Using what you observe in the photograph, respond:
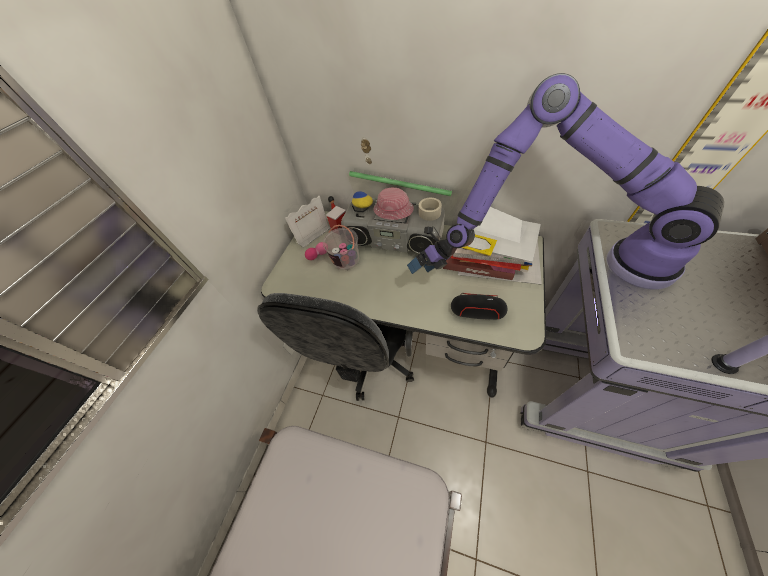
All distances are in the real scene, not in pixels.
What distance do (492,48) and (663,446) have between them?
1640mm

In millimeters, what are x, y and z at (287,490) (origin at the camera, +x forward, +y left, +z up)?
(1235, 409, -858)

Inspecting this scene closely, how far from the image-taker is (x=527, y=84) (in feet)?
2.985

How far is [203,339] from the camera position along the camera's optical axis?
108.7 centimetres

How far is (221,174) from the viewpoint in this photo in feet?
3.412

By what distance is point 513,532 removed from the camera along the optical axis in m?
1.300

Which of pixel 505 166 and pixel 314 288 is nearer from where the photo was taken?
pixel 505 166

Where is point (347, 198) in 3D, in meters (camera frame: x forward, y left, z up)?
(1.494, 0.187, 0.459)

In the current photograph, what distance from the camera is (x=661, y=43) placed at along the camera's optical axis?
0.762m

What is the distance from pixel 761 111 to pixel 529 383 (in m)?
1.360

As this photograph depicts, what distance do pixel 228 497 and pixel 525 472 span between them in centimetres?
143.3

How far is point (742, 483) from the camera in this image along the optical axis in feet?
4.012

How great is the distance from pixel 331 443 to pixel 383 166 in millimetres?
1265

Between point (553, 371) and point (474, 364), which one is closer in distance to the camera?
point (474, 364)

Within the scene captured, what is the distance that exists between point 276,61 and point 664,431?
6.507 feet

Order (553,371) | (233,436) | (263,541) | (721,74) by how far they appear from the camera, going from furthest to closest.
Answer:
(553,371) → (233,436) → (263,541) → (721,74)

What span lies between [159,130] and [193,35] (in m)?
0.316

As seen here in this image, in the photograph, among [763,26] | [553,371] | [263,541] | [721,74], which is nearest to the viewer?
[763,26]

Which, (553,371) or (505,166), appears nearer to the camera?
(505,166)

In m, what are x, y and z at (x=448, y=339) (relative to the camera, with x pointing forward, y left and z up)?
(1.155, -0.256, -0.204)

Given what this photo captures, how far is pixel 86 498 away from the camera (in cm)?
79.9

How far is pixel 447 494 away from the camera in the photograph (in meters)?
1.177

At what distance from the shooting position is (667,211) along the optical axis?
0.748 m
